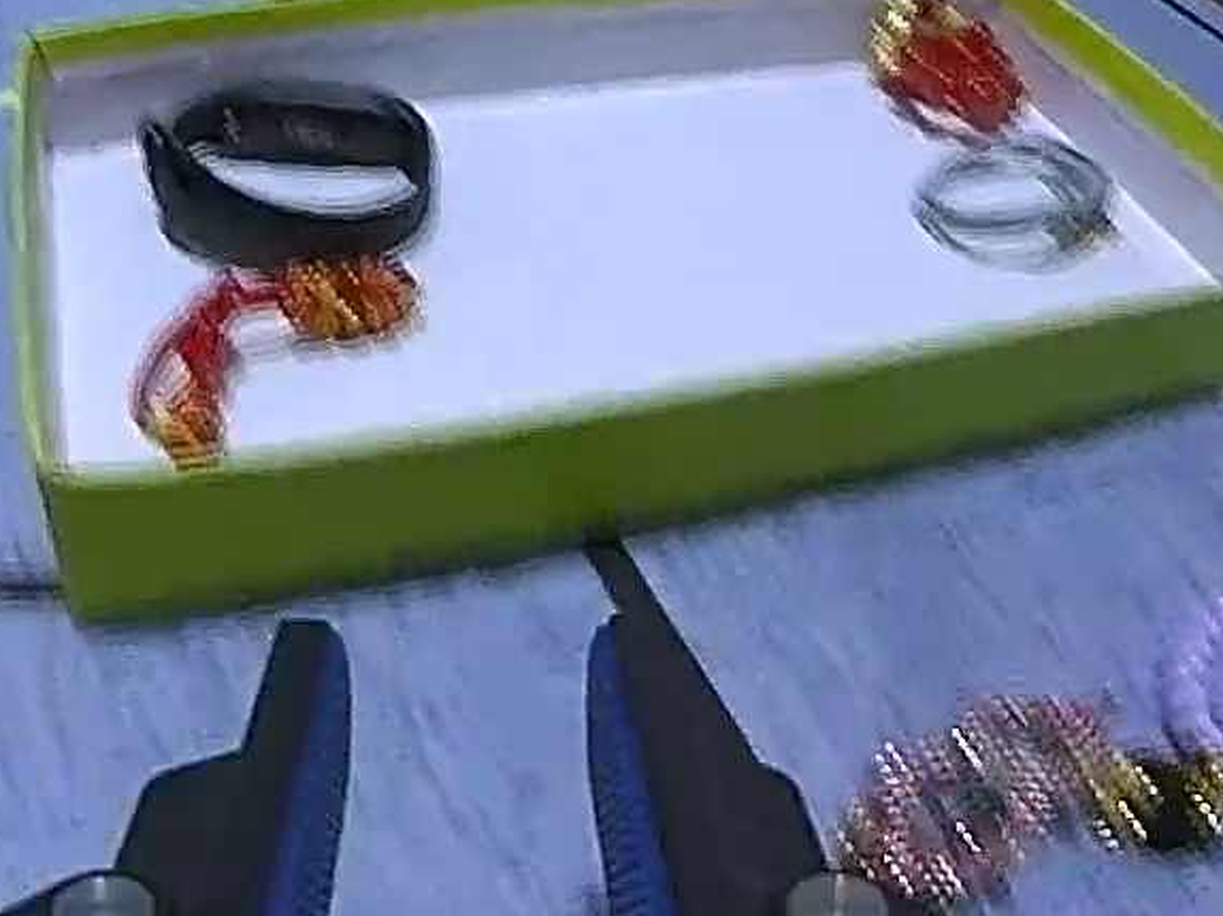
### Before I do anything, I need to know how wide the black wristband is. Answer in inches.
2.5 inches wide.

